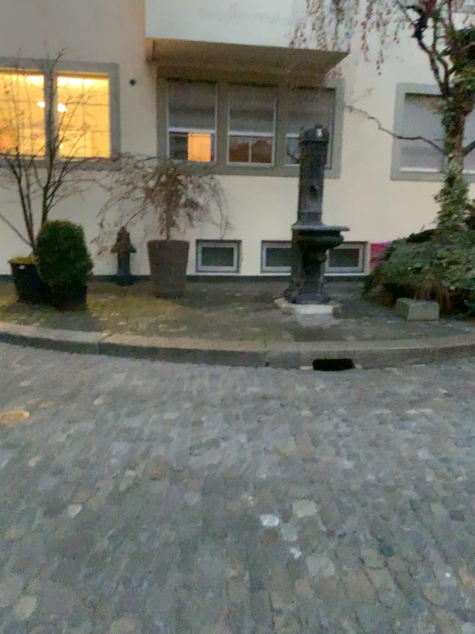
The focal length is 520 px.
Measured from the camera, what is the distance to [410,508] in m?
2.35

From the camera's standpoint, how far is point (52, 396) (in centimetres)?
357

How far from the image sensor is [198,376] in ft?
13.9

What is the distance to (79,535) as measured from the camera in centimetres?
205

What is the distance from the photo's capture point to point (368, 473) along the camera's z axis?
2652 millimetres

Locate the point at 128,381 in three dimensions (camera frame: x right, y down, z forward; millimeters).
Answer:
(-822, 543, 3994)

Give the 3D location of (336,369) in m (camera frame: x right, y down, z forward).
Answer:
(0.90, 0.53, 4.70)

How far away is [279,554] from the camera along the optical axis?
1.99 metres

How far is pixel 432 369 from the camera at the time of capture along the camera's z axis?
4746 millimetres

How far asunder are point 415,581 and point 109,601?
1.06m

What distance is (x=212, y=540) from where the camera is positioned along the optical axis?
2055 millimetres

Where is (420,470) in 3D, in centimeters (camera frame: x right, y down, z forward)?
(95, 83, 270)

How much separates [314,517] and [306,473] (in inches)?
15.6

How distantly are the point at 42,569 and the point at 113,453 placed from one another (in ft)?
3.04

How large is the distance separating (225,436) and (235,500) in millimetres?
721

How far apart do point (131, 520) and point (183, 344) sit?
2.83m

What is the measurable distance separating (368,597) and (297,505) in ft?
1.94

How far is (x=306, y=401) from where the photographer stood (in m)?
3.75
